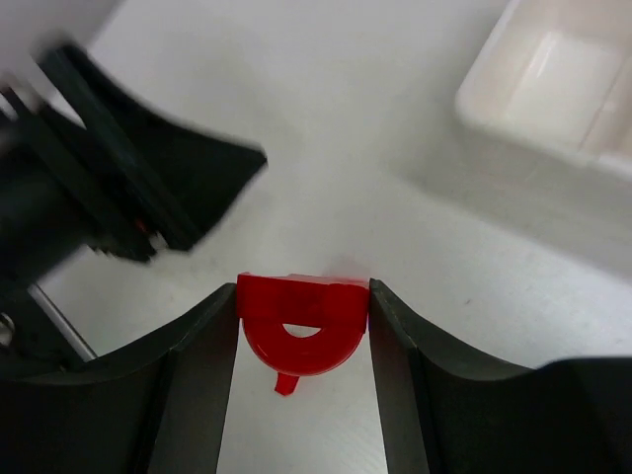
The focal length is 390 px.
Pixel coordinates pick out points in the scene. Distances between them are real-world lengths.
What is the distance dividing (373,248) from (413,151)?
79 millimetres

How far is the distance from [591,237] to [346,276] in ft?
0.530

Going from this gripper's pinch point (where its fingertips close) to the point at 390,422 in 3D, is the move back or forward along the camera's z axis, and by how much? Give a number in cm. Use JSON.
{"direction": "back", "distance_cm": 4.3}

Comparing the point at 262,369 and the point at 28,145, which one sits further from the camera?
the point at 262,369

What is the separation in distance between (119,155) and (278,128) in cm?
18.6

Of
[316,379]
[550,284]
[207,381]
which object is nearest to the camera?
[207,381]

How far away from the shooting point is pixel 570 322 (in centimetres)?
24.0

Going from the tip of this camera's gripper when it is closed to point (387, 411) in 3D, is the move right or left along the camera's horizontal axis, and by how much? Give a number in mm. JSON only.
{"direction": "right", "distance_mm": 25}

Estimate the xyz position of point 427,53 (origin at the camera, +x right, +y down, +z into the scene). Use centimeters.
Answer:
(8.7, -14.8, 30.8)

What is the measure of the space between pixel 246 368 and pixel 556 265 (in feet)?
0.746

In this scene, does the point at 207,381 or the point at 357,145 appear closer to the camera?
the point at 207,381

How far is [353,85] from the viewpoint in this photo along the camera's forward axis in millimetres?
321

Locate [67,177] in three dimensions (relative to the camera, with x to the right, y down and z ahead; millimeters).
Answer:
(-105, -26, 161)

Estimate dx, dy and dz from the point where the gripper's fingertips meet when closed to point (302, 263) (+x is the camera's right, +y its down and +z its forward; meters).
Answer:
(-0.006, -0.001, 0.151)

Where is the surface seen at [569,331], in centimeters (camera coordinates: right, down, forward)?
(15.5, 5.7, 23.9)

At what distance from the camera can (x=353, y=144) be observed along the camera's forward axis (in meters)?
0.309

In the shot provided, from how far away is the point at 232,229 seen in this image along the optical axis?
1.063 ft

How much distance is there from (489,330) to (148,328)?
0.869ft

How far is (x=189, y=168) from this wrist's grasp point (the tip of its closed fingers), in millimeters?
97

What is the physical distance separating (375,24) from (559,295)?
256mm

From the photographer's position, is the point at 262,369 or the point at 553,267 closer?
the point at 553,267

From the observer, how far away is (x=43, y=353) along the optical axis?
34.2 cm

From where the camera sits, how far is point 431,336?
90 mm

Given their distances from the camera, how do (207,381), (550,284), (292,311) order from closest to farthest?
(207,381) < (292,311) < (550,284)

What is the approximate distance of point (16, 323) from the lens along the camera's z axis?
1.180ft

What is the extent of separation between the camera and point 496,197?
0.268m

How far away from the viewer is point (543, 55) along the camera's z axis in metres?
0.279
